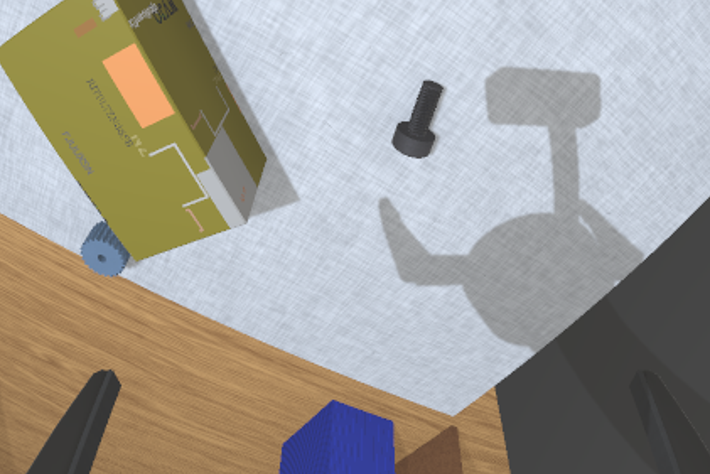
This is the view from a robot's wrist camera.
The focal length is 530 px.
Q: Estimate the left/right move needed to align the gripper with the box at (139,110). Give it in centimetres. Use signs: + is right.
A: -10.7
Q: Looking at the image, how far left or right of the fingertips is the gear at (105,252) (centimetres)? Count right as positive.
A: -18.1
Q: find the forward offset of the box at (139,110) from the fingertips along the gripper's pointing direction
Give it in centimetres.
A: 14.7
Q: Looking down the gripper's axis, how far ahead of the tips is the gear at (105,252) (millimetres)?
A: 194
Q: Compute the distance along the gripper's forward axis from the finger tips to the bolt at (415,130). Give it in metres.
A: 0.201
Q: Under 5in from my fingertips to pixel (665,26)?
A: Nope.
